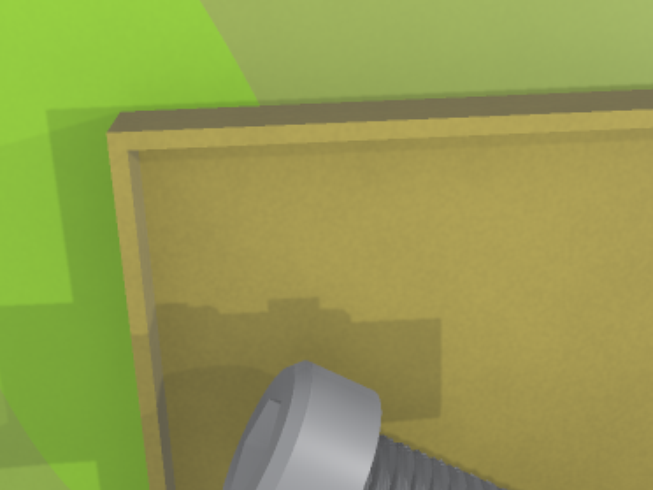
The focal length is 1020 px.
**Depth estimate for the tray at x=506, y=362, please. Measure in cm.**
About 13.8 centimetres

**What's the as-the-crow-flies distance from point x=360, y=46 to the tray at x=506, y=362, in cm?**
About 4.7 centimetres

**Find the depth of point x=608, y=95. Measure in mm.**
About 126 millimetres

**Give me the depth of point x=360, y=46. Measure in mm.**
About 126 millimetres

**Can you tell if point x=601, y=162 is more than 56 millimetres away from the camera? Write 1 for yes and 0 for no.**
1

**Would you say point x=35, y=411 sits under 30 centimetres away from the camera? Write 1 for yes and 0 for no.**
1

